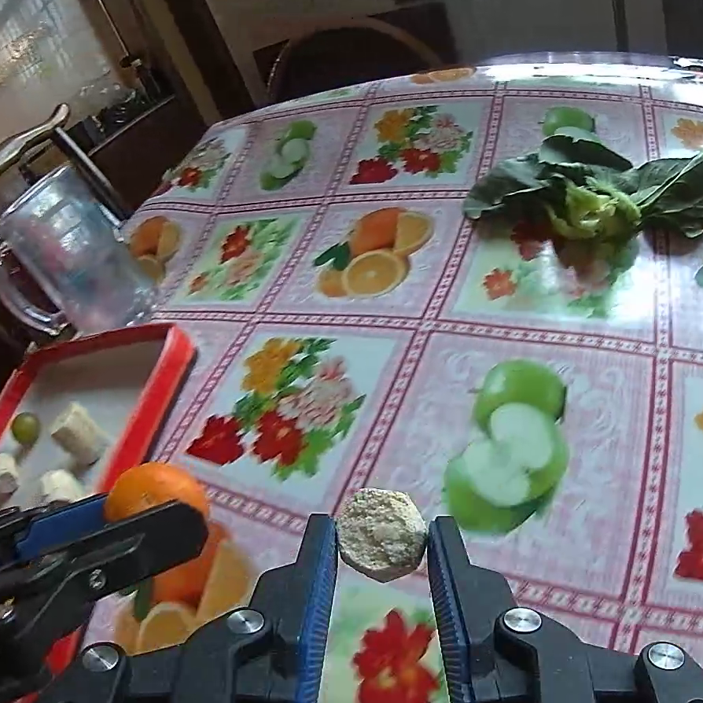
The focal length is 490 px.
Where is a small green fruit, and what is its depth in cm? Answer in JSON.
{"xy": [26, 428], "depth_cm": 30.9}
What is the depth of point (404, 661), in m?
0.158
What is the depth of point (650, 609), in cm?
14.0
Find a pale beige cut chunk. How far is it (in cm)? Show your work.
Pixel: (384, 544)
Edges: (374, 579), (386, 491)
Size in pixels = sqrt((386 - 374)^2 + (579 - 491)^2) = 89 px
True size ≈ 2.3 cm
Depth = focal length * true size / size in pixels = 490 * 2.3 / 89 = 12.7 cm
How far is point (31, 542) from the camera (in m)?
0.130
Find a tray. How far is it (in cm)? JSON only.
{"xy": [174, 375], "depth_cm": 27.9}
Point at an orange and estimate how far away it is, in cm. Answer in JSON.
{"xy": [154, 489], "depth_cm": 13.9}
